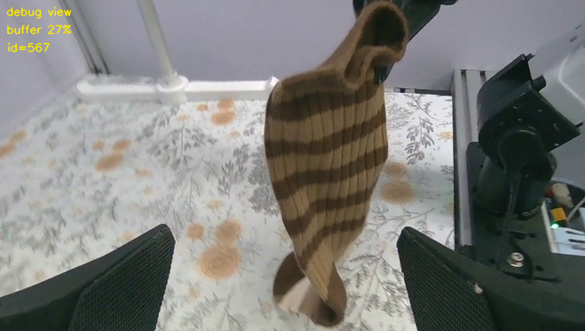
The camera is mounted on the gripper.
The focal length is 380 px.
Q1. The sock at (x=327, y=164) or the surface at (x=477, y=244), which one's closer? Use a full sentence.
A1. Between the surface at (x=477, y=244) and the sock at (x=327, y=164), the one closer to the camera is the sock at (x=327, y=164).

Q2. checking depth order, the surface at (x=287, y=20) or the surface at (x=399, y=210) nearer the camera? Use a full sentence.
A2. For the surface at (x=287, y=20) versus the surface at (x=399, y=210), closer to the camera is the surface at (x=399, y=210).

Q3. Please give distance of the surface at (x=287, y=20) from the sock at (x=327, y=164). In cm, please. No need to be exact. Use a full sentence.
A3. Going straight from the surface at (x=287, y=20) to the sock at (x=327, y=164) covers 54 cm.

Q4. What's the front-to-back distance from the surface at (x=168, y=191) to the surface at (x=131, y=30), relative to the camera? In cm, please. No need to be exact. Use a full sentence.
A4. Subtracting the depth of the surface at (x=168, y=191) from that of the surface at (x=131, y=30) gives 28 cm.

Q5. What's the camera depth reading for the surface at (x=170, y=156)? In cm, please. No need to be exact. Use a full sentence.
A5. The depth of the surface at (x=170, y=156) is 55 cm.

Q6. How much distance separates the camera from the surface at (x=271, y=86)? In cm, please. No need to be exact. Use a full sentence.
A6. From the viewpoint of this photo, the surface at (x=271, y=86) is 63 cm away.

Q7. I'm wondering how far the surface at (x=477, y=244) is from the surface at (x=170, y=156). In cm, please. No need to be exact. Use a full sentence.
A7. A straight line from the surface at (x=170, y=156) to the surface at (x=477, y=244) would be 41 cm long.

